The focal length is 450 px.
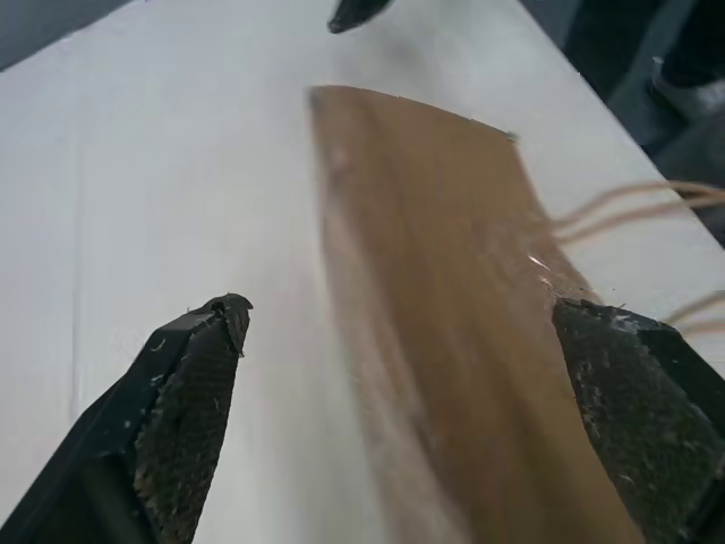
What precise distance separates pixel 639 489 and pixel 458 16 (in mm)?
356

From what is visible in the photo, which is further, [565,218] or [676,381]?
[565,218]

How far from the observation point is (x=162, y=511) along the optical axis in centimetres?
6.3

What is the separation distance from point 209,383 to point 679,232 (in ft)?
0.818

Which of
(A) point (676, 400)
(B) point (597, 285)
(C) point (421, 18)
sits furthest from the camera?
(C) point (421, 18)

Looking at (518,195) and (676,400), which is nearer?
(676,400)

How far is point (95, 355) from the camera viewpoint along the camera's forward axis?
31.6cm

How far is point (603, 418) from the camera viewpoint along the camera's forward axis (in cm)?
8.2

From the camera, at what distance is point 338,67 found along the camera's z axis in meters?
0.349

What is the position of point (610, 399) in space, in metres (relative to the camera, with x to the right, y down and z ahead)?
(0.044, 0.022, 0.080)

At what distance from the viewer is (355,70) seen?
0.343m

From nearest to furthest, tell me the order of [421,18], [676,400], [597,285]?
[676,400] < [597,285] < [421,18]

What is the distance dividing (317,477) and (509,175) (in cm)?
19.9

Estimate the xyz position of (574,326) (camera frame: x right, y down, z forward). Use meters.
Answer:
(0.044, 0.010, 0.093)

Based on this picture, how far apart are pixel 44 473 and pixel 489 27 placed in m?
0.367

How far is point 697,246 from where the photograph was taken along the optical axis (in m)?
0.227

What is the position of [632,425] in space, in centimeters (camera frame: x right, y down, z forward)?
(4.4, 2.4, 7.3)

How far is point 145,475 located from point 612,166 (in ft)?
0.917

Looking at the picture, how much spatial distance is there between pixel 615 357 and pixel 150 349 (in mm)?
78

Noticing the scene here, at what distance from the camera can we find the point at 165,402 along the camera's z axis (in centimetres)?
6.4

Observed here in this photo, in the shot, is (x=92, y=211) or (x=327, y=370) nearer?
(x=327, y=370)

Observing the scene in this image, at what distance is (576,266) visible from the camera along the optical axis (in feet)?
0.773

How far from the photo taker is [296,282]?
27.7 cm
